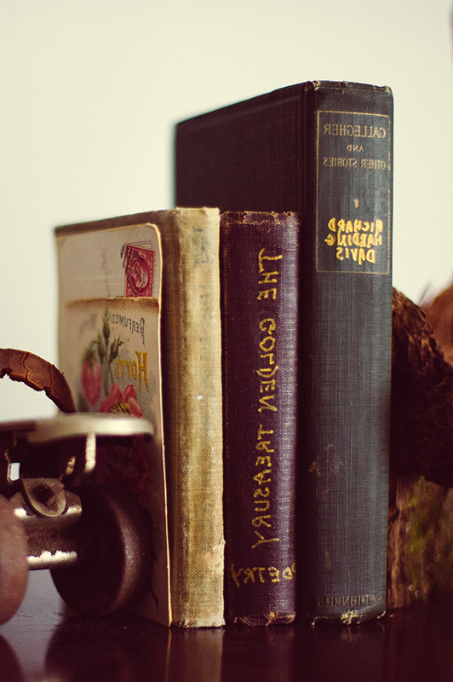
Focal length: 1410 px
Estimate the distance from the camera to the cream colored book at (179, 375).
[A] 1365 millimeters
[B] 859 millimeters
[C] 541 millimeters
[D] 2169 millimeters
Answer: C
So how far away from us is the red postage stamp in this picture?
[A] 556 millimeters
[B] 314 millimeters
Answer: A
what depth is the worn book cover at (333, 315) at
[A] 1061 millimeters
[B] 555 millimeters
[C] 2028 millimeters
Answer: B
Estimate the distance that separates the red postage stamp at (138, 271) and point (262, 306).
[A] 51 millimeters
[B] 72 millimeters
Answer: A
